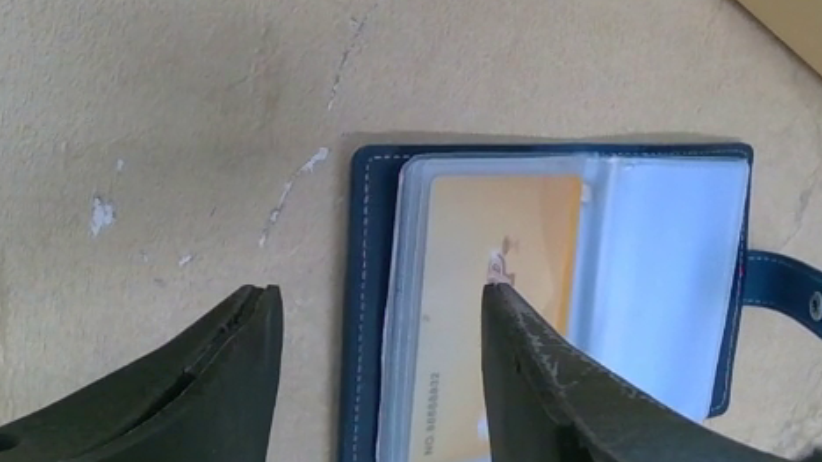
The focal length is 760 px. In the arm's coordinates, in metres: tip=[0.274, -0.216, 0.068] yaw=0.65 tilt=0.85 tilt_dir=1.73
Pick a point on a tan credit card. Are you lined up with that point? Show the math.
Tan credit card: pixel (503, 218)
Where the gripper would land if lowered straight down: (284, 248)
Gap right in the image ~ 0.061 m
Gap up in the image ~ 0.005 m
Image right, in the arm's axes = (cos(yaw), sin(yaw)) = (cos(0.65), sin(0.65)) = (0.796, 0.605)
Image up, in the arm's axes = (-sin(yaw), cos(yaw)) = (-0.605, 0.796)
Move = gap right * image right + gap up * image up = 0.061 * (0.796, 0.605) + 0.005 * (-0.605, 0.796) = (0.046, 0.041) m
Target = tip + move = (0.274, -0.216) + (0.046, 0.041) = (0.320, -0.175) m
Distance to move = sqrt(0.046**2 + 0.041**2) = 0.062 m
Lined up (within 0.02 m)? 0.062 >= 0.02, so no
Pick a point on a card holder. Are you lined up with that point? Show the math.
Card holder: pixel (771, 281)
Where the gripper would land if lowered straight down: (284, 248)
Gap right in the image ~ 0.181 m
Gap up in the image ~ -0.027 m
Image right, in the arm's axes = (cos(yaw), sin(yaw)) = (cos(0.65), sin(0.65)) = (0.796, 0.605)
Image up, in the arm's axes = (-sin(yaw), cos(yaw)) = (-0.605, 0.796)
Move = gap right * image right + gap up * image up = 0.181 * (0.796, 0.605) + (-0.027) * (-0.605, 0.796) = (0.160, 0.088) m
Target = tip + move = (0.274, -0.216) + (0.160, 0.088) = (0.434, -0.128) m
Distance to move = sqrt(0.160**2 + 0.088**2) = 0.183 m
Lined up (within 0.02 m)? 0.183 >= 0.02, so no
